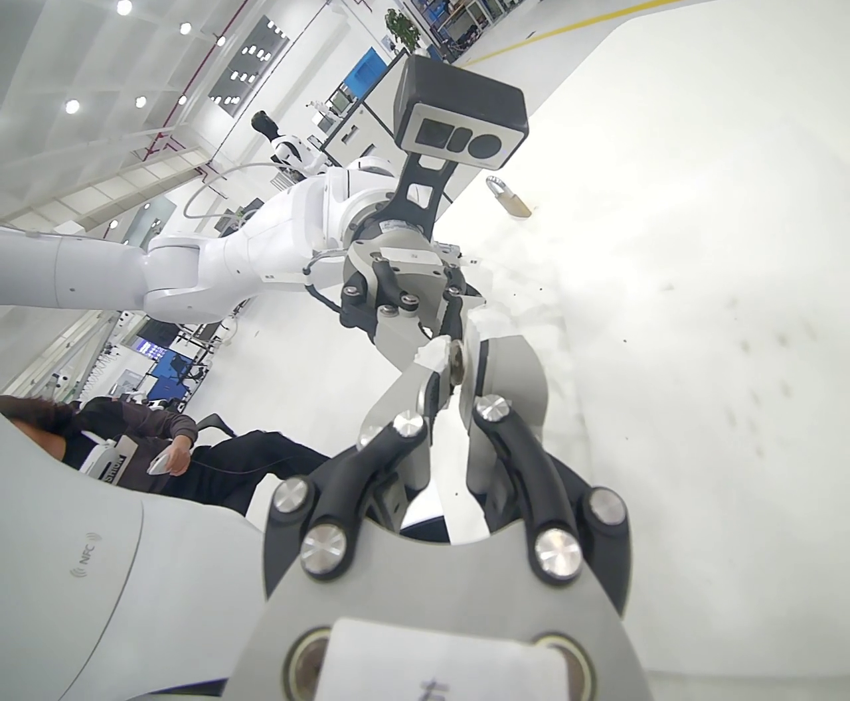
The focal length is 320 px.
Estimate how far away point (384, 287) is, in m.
0.196
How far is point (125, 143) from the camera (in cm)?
421.8
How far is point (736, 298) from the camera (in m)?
0.185
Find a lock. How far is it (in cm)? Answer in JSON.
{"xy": [506, 196], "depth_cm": 38.7}
